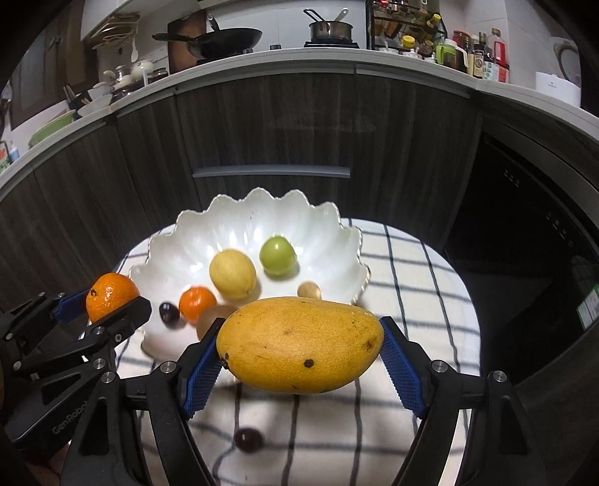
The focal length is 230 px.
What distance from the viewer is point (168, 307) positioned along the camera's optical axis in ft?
0.746

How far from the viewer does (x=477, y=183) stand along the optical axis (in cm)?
53.6

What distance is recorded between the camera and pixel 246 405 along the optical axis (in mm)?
192

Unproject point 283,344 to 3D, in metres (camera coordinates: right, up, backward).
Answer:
(-0.007, -0.032, -0.080)

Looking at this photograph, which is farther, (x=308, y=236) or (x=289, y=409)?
(x=308, y=236)

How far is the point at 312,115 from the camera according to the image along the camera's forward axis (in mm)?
598

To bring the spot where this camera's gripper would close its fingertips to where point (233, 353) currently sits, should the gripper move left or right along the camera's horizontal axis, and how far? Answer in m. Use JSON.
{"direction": "left", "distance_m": 0.028}

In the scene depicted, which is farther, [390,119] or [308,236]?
[390,119]

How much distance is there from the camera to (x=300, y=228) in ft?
1.108

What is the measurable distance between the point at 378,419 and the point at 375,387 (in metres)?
0.035

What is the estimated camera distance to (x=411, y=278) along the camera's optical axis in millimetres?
302

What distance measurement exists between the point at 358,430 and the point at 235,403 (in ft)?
0.407

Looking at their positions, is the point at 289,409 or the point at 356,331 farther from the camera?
the point at 289,409

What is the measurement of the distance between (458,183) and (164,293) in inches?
33.96

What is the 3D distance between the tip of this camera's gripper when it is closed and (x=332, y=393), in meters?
0.125

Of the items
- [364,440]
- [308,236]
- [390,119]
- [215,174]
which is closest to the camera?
[364,440]

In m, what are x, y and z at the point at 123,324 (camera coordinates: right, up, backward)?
(-0.104, -0.039, -0.100)

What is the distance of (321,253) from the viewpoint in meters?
0.310

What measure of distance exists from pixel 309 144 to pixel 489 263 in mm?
654

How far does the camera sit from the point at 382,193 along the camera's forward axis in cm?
73.7

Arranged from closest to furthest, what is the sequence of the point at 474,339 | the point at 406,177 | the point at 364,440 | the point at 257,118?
1. the point at 364,440
2. the point at 474,339
3. the point at 257,118
4. the point at 406,177

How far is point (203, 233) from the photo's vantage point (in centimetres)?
33.5

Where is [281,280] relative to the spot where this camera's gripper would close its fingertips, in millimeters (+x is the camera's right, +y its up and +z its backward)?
(-30, 6, -172)

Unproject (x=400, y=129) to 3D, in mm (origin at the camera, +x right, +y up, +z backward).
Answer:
(291, 381, -573)

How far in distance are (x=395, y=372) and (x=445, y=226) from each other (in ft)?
2.849

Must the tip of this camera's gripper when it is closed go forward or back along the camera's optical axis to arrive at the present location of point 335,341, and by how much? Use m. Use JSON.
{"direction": "back", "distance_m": 0.047}

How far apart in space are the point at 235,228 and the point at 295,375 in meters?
0.311
